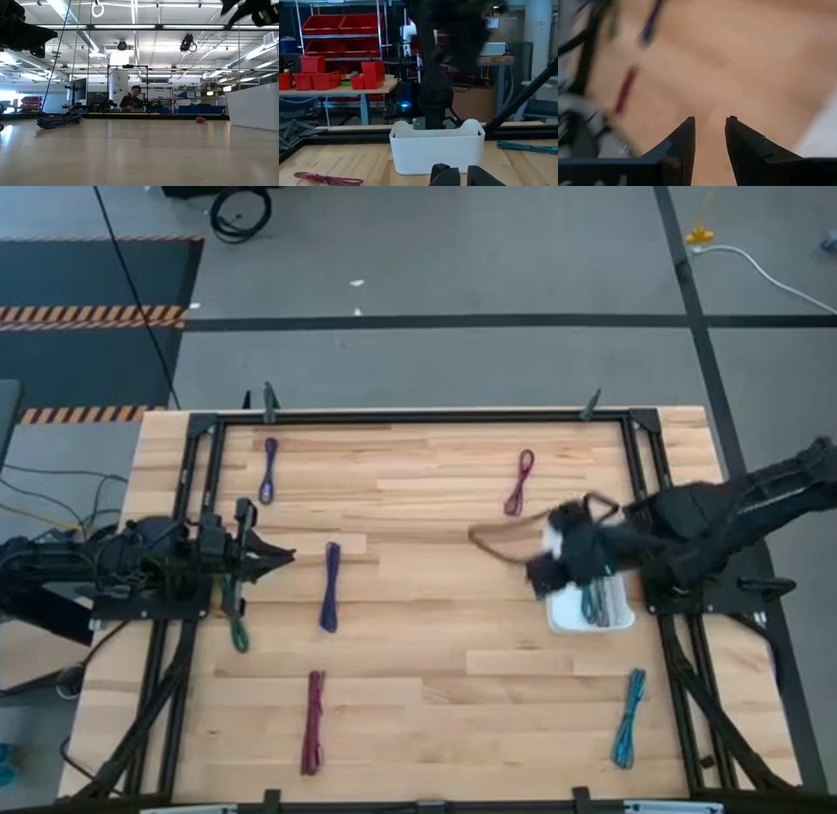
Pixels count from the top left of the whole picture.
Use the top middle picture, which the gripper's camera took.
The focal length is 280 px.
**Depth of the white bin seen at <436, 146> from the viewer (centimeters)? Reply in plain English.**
It's roughly 54.9 centimeters from the lens.

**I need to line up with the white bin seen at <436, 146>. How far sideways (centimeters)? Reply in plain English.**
Looks like 2.4 centimeters left.

